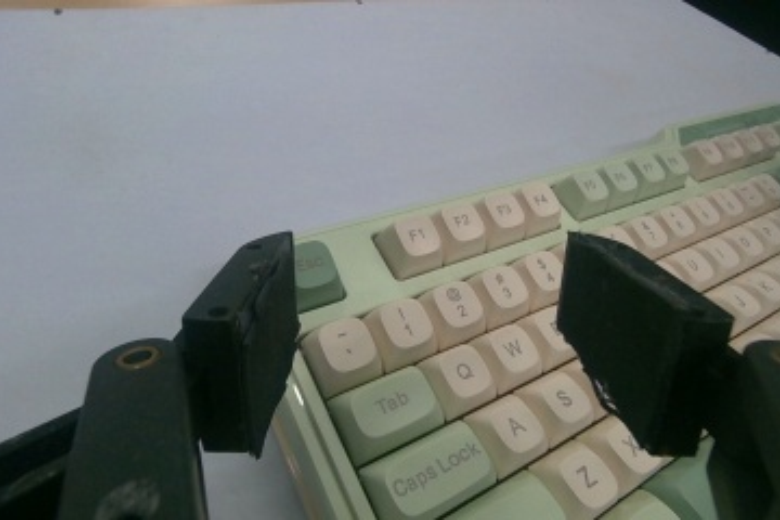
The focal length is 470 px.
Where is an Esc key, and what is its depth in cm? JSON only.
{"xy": [317, 274], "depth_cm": 13.4}
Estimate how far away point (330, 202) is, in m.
0.209
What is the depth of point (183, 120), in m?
0.228
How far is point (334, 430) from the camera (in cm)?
11.8
